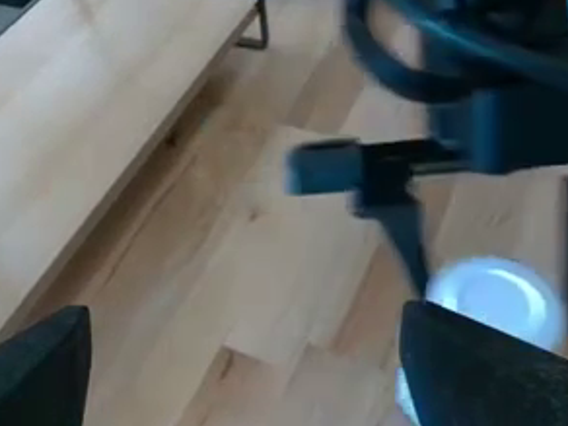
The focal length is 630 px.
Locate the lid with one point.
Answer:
[502,298]

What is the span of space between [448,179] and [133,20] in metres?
0.28

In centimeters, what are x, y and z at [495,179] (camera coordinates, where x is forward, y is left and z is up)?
(42.6, -13.1, 2.1)

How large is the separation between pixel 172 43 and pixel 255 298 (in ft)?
0.72

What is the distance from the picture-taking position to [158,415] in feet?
1.09

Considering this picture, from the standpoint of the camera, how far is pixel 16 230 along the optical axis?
364 millimetres

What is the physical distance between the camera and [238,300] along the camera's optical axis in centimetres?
37.7

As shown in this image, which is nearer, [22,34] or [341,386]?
[341,386]

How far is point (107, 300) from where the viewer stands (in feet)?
1.25

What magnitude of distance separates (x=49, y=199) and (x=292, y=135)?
0.597ft

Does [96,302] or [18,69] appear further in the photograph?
[18,69]

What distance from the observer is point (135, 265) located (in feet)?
1.31

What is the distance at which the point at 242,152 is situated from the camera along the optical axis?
459 millimetres

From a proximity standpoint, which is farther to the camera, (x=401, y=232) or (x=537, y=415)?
(x=401, y=232)

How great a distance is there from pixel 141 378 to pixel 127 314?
45 mm

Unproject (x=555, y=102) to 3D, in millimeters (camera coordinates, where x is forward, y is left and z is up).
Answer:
(221, -86, 36)

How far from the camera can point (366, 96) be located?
0.49 meters

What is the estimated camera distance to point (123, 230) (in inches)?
16.47
